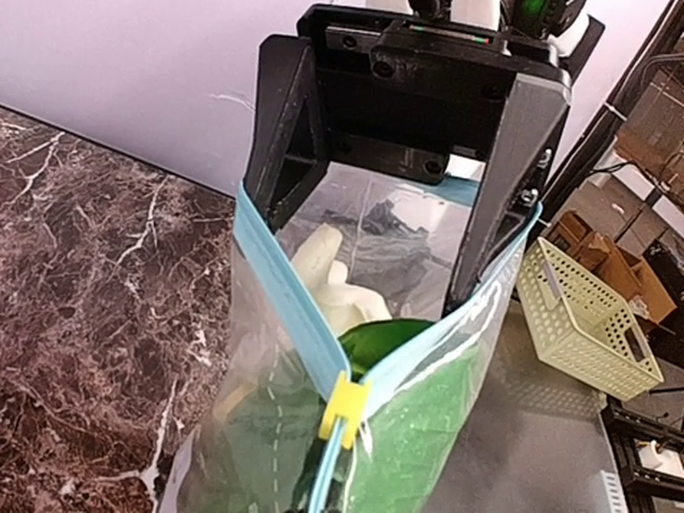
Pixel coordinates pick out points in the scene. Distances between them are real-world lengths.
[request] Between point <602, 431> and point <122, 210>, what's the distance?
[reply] 75.2 cm
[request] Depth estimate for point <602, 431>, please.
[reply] 66.0 cm
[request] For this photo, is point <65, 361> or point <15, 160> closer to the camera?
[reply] Point <65, 361>
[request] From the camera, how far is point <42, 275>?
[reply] 42.7 cm
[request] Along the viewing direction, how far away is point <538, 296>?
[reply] 72.2 cm
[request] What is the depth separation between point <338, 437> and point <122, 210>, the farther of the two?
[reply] 44.8 cm
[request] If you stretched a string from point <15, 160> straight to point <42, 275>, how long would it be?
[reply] 20.8 cm
